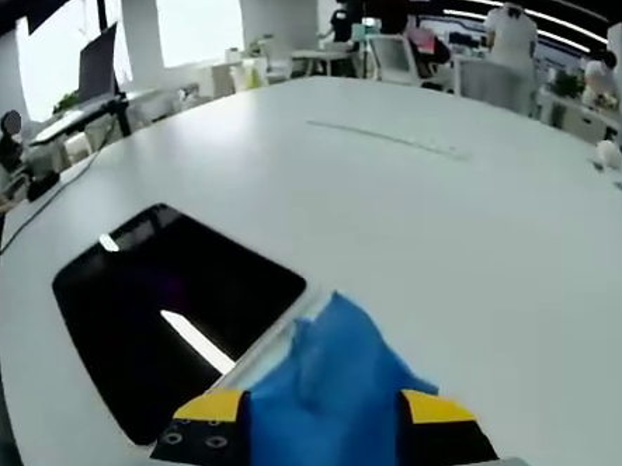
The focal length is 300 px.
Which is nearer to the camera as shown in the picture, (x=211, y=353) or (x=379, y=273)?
(x=211, y=353)

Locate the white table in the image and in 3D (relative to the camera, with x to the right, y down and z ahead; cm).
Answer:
[475, 228], at (15.5, -0.8, 25.1)

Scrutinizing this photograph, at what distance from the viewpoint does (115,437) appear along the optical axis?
0.11 meters

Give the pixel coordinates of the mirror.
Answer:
(173, 312)

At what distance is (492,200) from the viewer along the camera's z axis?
293 mm

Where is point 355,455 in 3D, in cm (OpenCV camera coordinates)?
(2.0, 9.6, 10.1)

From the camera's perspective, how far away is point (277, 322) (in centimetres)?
17.5

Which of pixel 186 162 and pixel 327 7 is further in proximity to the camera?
pixel 327 7

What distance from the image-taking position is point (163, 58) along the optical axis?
12.229 ft

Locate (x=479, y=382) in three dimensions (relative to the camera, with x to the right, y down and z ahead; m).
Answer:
(0.099, 0.084, 0.136)

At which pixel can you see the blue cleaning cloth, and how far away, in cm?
(327, 440), 10.7 cm

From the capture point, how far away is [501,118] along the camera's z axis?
2.071 feet

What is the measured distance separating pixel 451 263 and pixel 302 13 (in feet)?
21.68

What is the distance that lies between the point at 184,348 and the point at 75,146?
14.009 feet

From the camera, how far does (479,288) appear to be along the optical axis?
19.2 cm

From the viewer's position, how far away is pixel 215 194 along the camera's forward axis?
1.064 ft

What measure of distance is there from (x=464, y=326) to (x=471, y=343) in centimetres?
1.4

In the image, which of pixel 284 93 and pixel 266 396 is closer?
pixel 266 396

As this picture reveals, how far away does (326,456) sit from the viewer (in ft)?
0.33

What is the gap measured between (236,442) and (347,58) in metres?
4.41
